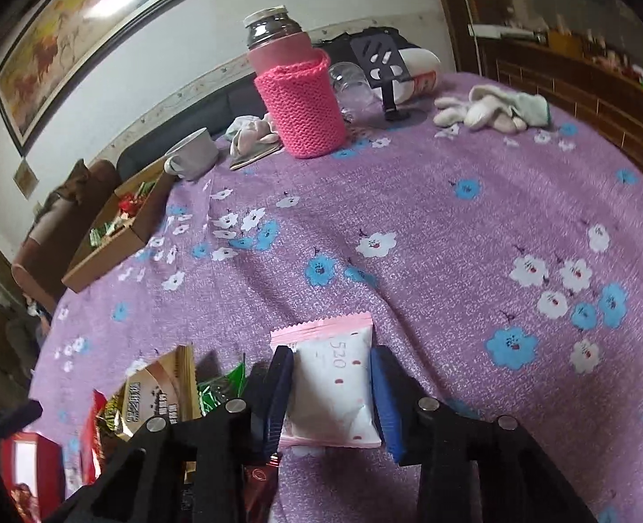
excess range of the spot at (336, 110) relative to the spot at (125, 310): 5 cm
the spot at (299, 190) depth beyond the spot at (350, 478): 16 cm
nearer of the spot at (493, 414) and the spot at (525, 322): The spot at (493, 414)
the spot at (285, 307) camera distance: 16 cm
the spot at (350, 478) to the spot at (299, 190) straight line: 23 cm
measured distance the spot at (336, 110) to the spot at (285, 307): 23 cm
